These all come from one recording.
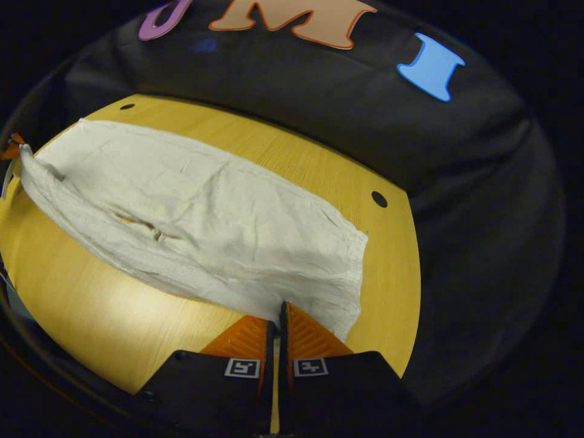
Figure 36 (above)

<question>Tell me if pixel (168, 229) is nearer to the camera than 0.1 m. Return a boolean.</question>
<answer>False</answer>
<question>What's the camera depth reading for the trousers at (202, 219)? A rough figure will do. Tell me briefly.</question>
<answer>The depth is 0.23 m.</answer>
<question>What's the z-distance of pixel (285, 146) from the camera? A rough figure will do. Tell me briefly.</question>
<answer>Its depth is about 0.40 m.</answer>
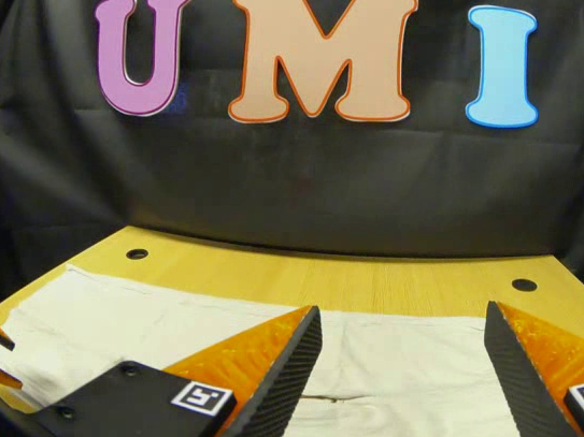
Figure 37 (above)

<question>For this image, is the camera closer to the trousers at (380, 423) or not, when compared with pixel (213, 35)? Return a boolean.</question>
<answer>True</answer>
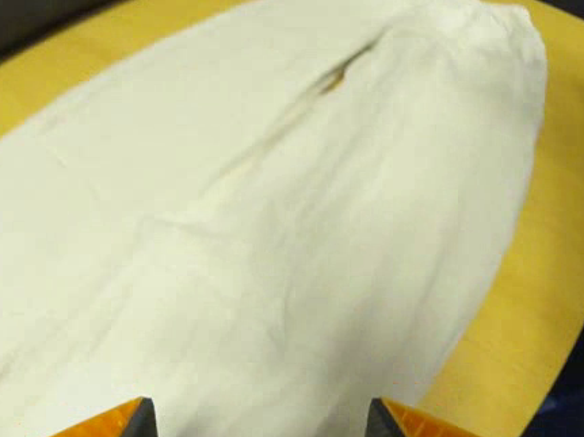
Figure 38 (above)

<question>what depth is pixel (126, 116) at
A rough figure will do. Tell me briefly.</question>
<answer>That's 0.34 m.</answer>
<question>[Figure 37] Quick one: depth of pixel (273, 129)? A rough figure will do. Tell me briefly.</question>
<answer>The depth is 0.59 m.</answer>
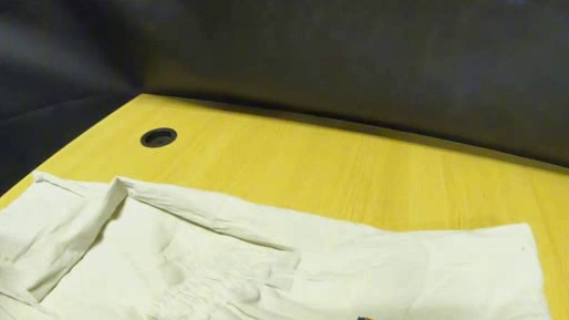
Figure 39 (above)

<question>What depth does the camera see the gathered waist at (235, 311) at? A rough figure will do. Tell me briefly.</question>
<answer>About 0.21 m.</answer>
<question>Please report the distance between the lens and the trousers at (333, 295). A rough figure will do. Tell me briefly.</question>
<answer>0.25 m, roughly.</answer>
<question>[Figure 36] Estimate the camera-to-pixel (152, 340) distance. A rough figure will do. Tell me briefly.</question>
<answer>Close to 0.13 m.</answer>
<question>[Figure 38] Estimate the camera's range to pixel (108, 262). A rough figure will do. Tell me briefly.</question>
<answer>The camera is 0.24 m from pixel (108, 262).</answer>
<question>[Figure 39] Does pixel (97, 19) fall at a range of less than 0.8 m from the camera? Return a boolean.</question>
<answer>True</answer>
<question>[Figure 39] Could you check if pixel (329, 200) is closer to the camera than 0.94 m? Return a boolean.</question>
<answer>True</answer>
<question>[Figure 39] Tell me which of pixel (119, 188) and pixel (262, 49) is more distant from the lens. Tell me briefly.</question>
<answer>That's pixel (262, 49).</answer>
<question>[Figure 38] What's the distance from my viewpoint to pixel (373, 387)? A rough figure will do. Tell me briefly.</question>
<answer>I'd say 0.20 m.</answer>
